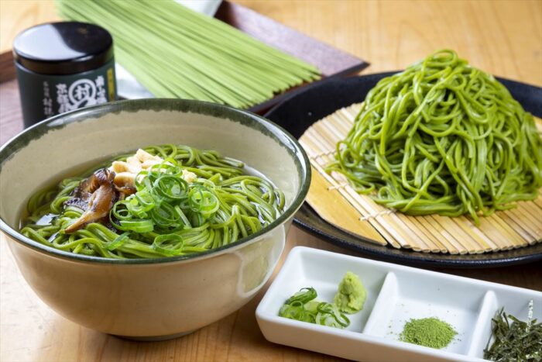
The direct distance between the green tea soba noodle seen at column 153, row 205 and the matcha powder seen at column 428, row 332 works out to 159 mm.
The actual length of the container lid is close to 66 mm.
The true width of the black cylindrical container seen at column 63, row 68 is 61 mm.
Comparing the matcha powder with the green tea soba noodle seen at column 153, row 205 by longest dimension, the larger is the green tea soba noodle.
